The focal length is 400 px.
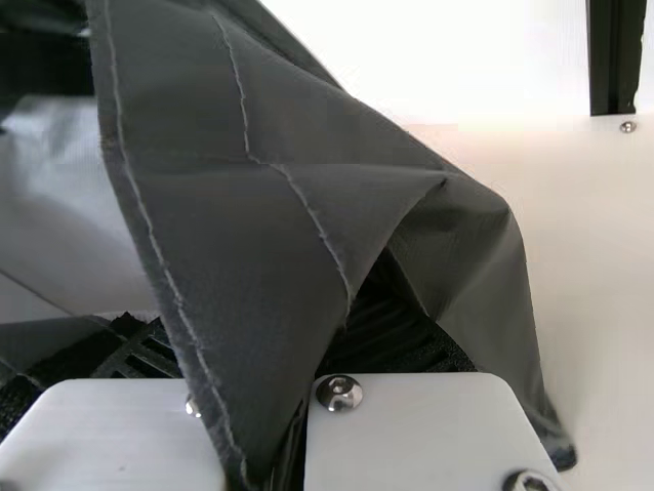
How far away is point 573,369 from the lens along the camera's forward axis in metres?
0.34

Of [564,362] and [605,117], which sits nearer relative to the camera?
[564,362]

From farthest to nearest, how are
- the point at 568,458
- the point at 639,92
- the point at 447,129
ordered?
the point at 447,129
the point at 639,92
the point at 568,458

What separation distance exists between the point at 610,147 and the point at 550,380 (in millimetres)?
255

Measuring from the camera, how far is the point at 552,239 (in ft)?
1.31

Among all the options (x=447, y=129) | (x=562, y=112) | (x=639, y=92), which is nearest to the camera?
(x=639, y=92)

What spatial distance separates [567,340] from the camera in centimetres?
35.0

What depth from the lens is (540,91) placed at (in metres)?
0.45

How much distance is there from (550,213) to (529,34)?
0.18m

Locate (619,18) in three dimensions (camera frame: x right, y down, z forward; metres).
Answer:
(0.258, -0.200, 0.351)

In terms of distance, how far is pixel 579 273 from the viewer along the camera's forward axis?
372 millimetres

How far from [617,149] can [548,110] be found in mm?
88

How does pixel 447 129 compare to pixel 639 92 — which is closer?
pixel 639 92

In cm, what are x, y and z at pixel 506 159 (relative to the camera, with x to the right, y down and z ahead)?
(21.2, -10.2, 47.3)

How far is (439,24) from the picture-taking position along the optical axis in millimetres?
428

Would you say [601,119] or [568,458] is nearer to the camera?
[568,458]

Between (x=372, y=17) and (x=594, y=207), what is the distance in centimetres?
31.3

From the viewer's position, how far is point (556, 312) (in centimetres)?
36.6

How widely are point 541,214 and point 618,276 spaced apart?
0.309 feet

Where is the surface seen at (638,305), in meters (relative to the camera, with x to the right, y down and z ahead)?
(0.263, 0.051, 0.337)

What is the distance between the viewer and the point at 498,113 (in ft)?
1.64

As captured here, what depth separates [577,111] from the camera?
449mm
